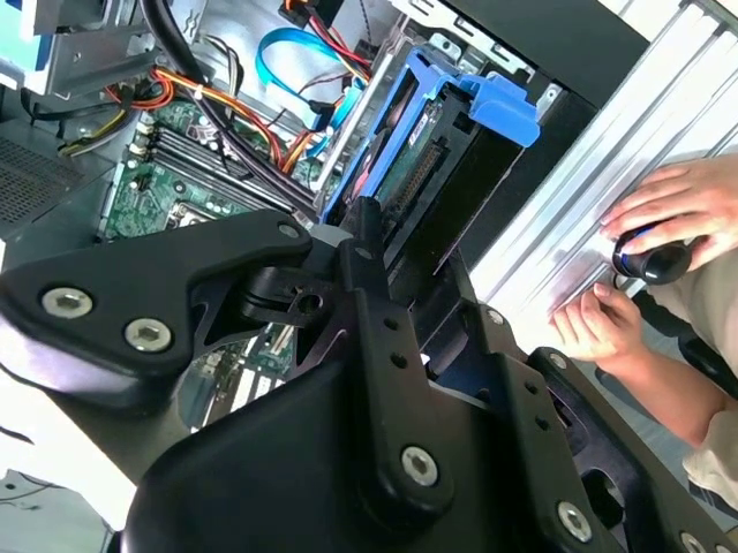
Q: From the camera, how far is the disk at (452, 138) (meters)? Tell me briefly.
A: 0.129 meters or so.
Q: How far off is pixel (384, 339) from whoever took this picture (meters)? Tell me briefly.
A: Around 0.087 meters.
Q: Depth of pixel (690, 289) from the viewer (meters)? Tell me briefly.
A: Estimated at 0.625 meters.
